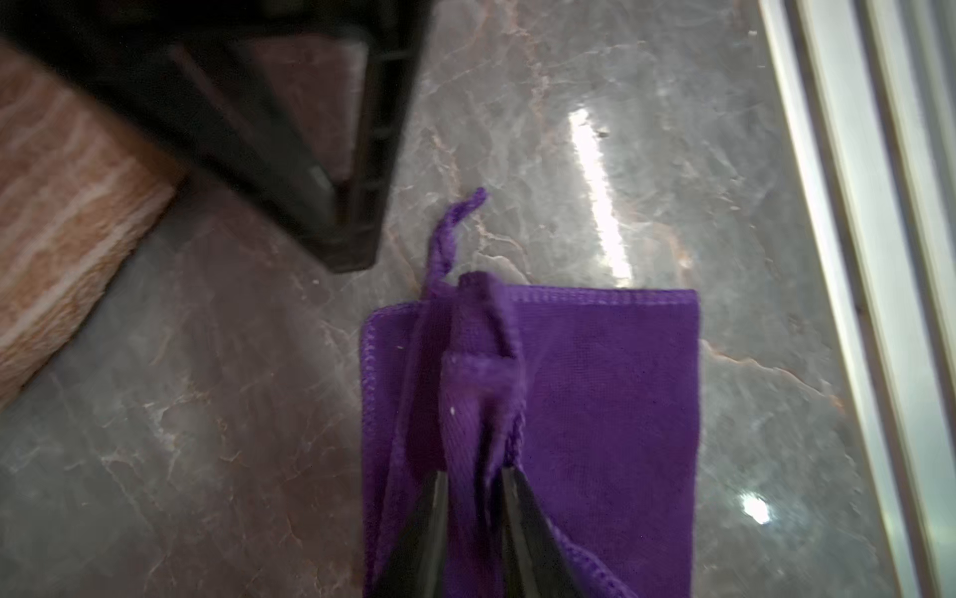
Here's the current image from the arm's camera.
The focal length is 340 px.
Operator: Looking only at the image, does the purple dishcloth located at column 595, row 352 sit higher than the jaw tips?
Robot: Yes.
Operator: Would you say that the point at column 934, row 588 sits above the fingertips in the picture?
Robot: No.
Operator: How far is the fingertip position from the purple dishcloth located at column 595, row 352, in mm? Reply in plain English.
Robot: Distance from the fingertips to the purple dishcloth located at column 595, row 352: 81 millimetres.
